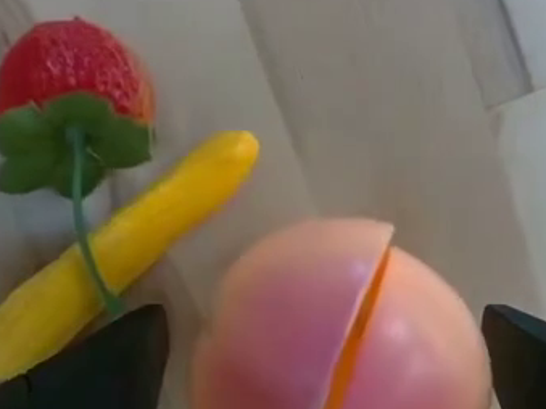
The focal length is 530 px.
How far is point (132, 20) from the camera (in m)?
0.103
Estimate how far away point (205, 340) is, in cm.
8.9
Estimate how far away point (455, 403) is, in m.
0.083
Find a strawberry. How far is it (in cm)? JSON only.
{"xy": [74, 102], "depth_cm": 8.4}
